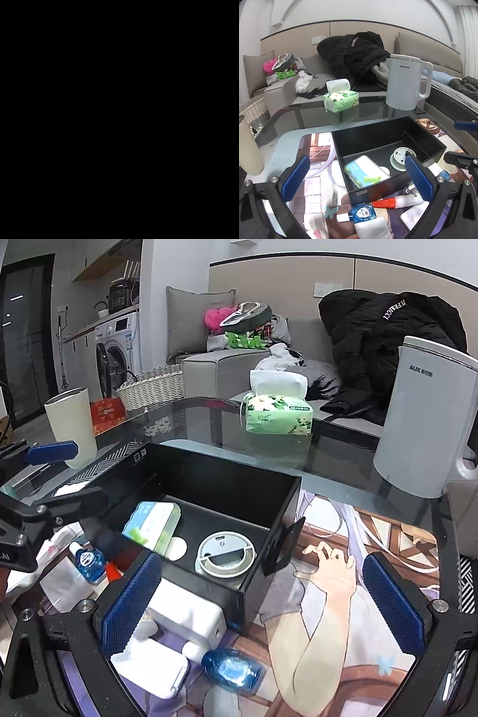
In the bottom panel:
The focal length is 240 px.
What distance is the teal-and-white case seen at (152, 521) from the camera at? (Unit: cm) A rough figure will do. Approximately 22 centimeters.
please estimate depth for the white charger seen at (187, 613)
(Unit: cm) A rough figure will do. Approximately 13 centimeters.
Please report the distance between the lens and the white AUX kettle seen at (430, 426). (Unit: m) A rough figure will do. Approximately 0.27 meters.
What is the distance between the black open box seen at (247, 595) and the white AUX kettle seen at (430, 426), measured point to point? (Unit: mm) Approximately 311 millimeters.
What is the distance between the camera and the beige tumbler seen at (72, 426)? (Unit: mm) Approximately 297 millimeters.
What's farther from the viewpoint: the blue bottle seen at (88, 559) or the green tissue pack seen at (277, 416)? The green tissue pack.
